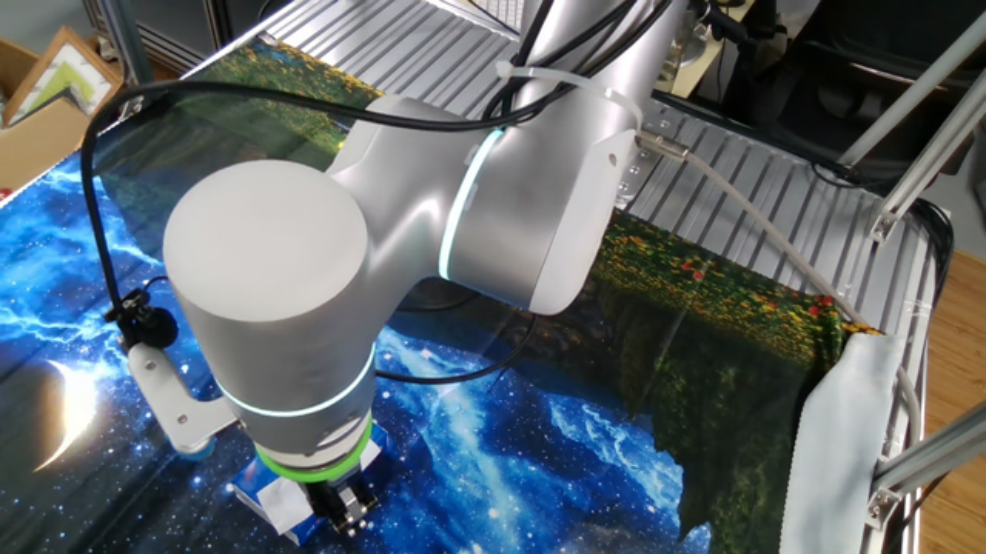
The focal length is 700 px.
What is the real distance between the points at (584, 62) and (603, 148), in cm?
5.2
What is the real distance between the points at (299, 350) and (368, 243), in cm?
6.4
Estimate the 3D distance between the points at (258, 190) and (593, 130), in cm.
19.8
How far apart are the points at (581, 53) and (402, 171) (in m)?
0.129
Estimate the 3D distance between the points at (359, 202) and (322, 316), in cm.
5.8
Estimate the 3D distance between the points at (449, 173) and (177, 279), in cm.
15.5
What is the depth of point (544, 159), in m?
0.405
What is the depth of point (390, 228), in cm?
35.8
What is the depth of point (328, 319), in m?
0.341
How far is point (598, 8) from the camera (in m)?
0.411
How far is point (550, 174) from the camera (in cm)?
40.2
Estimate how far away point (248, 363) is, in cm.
35.3
